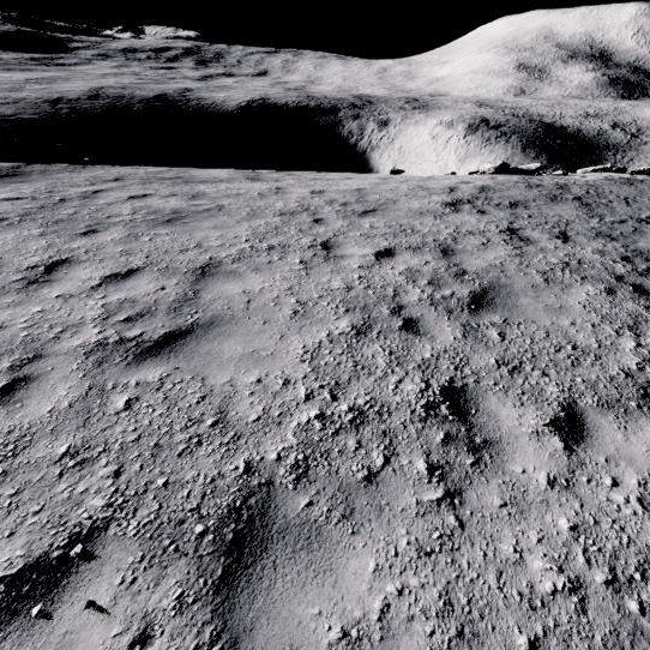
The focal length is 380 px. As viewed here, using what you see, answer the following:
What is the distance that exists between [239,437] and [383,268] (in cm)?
386

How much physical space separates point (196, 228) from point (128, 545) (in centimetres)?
594

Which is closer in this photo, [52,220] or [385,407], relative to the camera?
[385,407]

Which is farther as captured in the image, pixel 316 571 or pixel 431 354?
pixel 431 354

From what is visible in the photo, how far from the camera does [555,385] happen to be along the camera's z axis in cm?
386

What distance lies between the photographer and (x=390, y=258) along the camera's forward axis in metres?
6.52

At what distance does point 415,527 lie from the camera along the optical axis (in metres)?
2.59

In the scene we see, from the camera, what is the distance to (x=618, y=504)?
275 centimetres

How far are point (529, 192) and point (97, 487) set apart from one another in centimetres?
1231

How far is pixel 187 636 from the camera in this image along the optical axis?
2081 millimetres

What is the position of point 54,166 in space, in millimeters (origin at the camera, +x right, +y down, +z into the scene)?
(-7499, -4415, 11294)

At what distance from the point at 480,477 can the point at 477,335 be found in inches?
82.9

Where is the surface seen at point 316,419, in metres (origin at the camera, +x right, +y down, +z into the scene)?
(-0.07, 0.84, 3.41)

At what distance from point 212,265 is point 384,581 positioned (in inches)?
195

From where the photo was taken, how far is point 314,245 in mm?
6901

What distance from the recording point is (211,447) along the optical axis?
10.3 ft

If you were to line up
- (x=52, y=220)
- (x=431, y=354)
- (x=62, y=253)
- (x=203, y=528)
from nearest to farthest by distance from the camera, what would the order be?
(x=203, y=528), (x=431, y=354), (x=62, y=253), (x=52, y=220)

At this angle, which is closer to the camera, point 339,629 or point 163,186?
point 339,629

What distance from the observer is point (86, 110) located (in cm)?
7631

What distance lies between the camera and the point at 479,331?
4.68 metres

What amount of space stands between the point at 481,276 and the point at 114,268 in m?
5.58

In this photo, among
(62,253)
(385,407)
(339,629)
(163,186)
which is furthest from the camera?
(163,186)

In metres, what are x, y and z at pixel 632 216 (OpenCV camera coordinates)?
(7.82, -2.75, 9.38)
